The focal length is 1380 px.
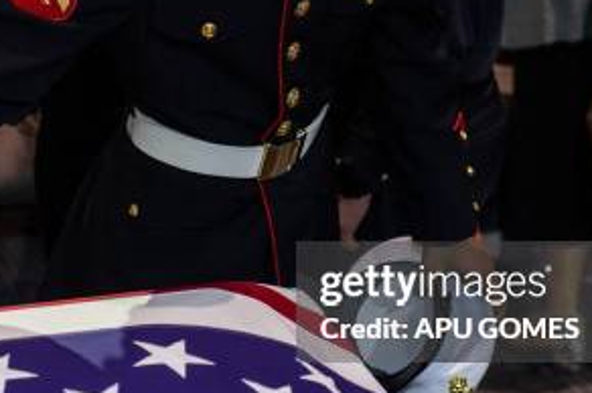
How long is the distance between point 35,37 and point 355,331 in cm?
52

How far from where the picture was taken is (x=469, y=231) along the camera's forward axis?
1.88m

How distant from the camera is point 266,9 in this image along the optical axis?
62.4 inches

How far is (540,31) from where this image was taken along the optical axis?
10.3 ft

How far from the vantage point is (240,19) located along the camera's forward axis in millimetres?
1581

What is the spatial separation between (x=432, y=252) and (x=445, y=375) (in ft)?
0.67

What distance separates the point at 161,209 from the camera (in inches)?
67.8

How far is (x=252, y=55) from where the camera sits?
161 cm

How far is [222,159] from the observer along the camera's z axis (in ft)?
5.55

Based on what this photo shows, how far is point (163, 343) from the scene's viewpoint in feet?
4.74

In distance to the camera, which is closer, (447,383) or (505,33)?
(447,383)

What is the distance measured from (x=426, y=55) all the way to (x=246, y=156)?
0.27 meters

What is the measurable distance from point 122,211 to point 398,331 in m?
0.38

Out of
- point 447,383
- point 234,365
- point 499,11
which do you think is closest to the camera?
point 234,365

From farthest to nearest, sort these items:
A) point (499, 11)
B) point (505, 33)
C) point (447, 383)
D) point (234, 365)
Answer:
1. point (505, 33)
2. point (499, 11)
3. point (447, 383)
4. point (234, 365)

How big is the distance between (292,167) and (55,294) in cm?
38

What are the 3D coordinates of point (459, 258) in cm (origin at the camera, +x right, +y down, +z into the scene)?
(22, 8, 188)

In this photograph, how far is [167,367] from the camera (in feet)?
4.58

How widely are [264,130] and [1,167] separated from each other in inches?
55.8

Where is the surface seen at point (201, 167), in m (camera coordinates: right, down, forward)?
(-0.12, -0.04, 1.70)

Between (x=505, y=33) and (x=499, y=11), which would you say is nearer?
(x=499, y=11)

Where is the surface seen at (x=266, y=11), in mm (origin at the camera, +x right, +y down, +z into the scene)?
(-34, -213, 1587)
